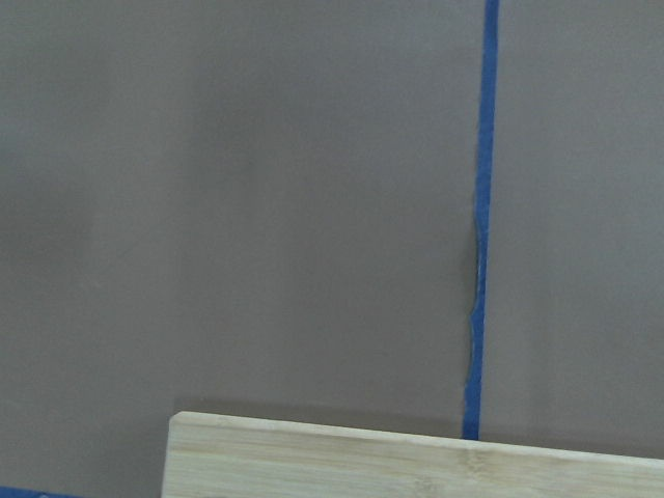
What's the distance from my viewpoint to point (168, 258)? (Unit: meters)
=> Roughly 0.33 meters.
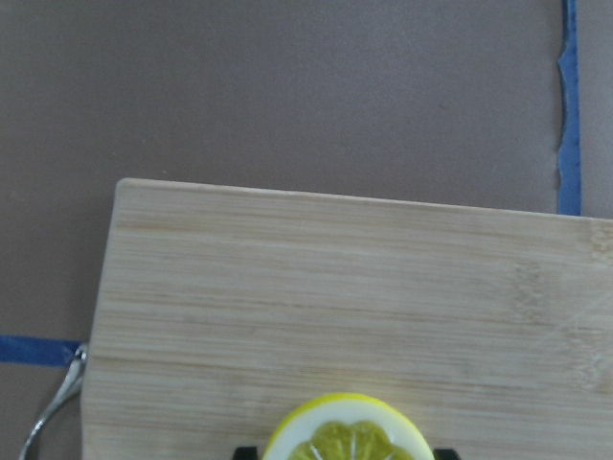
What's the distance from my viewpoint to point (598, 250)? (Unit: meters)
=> Roughly 0.17 meters.
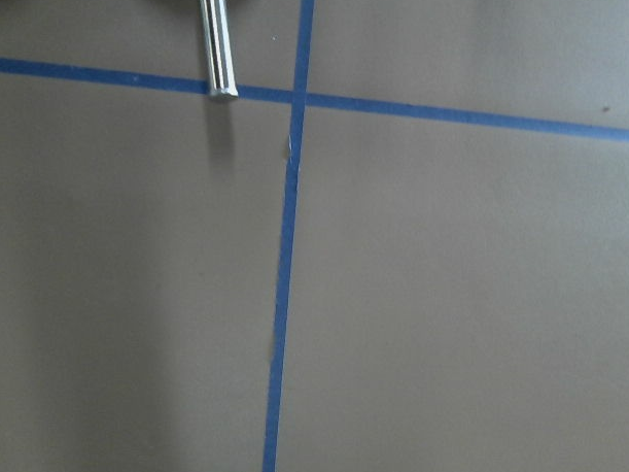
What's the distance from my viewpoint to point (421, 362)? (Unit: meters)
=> Roughly 0.39 meters.
